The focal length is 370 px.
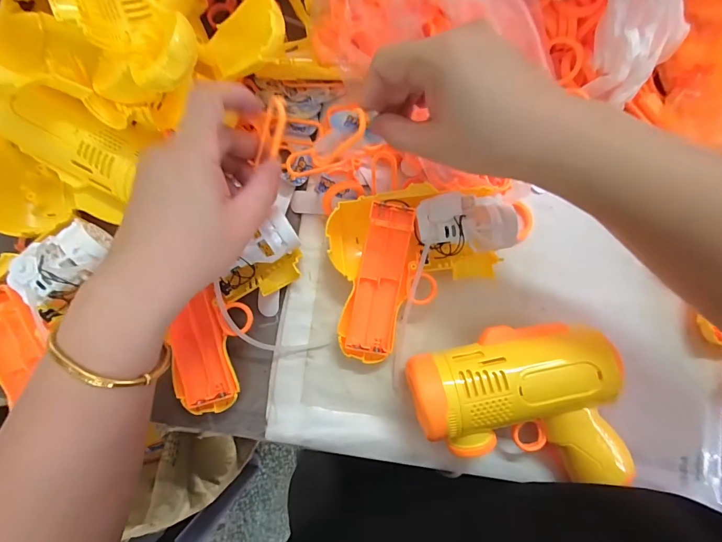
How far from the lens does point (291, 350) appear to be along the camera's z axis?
0.286 meters

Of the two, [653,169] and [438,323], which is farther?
[438,323]

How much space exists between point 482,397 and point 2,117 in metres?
0.396

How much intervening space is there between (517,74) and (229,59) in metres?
0.205

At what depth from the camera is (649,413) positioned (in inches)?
11.26

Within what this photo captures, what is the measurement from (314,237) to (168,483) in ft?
1.144

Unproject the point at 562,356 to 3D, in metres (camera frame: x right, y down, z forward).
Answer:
(0.130, 0.055, 0.238)

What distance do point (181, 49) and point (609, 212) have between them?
0.771ft

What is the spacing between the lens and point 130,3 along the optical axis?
262 millimetres

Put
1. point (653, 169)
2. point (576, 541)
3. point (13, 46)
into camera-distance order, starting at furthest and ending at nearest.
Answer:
point (13, 46) → point (576, 541) → point (653, 169)

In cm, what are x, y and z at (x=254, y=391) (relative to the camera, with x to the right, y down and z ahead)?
(-8.3, 9.3, 28.6)

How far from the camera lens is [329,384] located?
0.283 meters

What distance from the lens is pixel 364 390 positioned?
28.3 centimetres

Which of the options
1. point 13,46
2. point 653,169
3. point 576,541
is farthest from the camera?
point 13,46

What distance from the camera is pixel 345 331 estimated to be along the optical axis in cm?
27.2

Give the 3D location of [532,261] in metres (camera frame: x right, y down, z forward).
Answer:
(0.141, -0.008, 0.303)

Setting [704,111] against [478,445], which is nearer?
[478,445]

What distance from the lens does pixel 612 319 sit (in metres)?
0.296

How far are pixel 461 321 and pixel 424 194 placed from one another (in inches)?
4.05

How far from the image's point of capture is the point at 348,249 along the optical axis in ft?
0.965

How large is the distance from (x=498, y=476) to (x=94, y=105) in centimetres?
38.4

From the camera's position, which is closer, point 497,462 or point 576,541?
point 576,541

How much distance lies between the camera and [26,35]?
26.8cm
